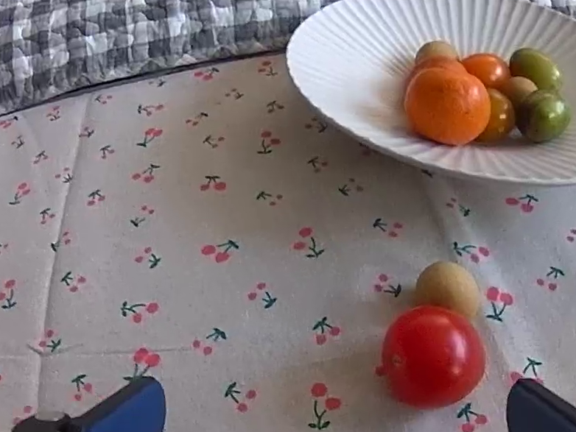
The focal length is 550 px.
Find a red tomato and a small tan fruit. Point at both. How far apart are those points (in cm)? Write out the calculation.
Red tomato: pixel (434, 355), depth ≈ 18.5 cm
Small tan fruit: pixel (446, 285), depth ≈ 21.3 cm
Difference across the image ≈ 2.5 cm
Depth difference = 21.3 − 18.5 = 2.8 cm
Straight-line distance = √(difference across the image² + depth difference²) = √(2.5² + 2.8²) = 3.8 cm
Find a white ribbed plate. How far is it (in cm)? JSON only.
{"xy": [348, 56], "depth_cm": 31.3}
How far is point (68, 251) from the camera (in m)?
0.259
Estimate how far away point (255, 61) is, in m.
0.363
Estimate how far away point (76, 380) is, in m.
0.211
